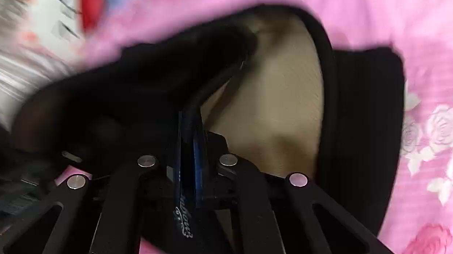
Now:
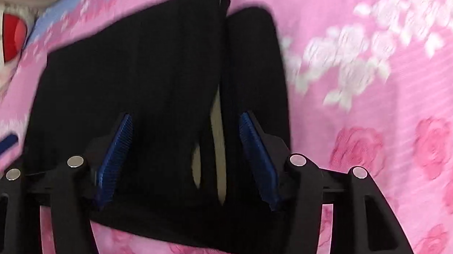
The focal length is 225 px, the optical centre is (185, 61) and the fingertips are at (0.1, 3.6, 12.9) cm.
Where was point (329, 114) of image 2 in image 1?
[424, 204]
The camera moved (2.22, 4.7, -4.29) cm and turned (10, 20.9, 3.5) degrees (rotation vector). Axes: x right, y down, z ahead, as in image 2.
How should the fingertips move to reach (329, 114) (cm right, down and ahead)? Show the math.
Match in image 1: (424, 204)
Lens distortion: too large to triangulate
Estimated depth ~ 11.6 cm
Right of the camera ~ 8.9 cm
Down from the camera ~ 3.3 cm
From the fingertips = (right, down, depth) - fingertips = (8.9, 3.3, 11.6) - (0.1, 3.6, 12.9) = (8.8, -0.3, -1.3) cm
Between the fingers? no
